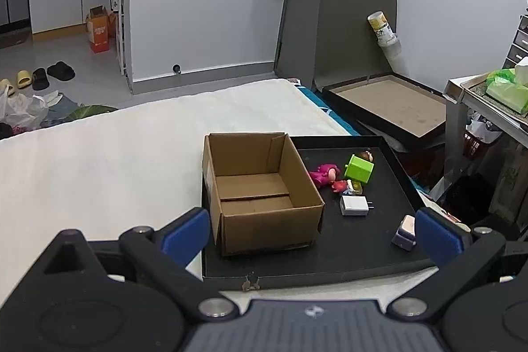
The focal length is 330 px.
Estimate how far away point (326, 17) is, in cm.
107.8
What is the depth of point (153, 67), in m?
1.651
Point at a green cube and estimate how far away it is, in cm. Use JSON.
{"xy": [359, 167], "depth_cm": 65.8}
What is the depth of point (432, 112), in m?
1.082
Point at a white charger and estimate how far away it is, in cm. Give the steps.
Position in the image: (353, 205)
Opposite edges: (339, 205), (368, 206)
Size in pixels = √((368 − 339)² + (206 − 205)²) = 29 px
Real size ≈ 5.4 cm
Depth = focal length × real size ÷ size in pixels = 330 × 5.4 ÷ 29 = 61.4 cm
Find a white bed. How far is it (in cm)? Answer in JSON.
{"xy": [72, 182], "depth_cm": 53.4}
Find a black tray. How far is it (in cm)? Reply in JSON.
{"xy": [351, 252], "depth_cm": 53.4}
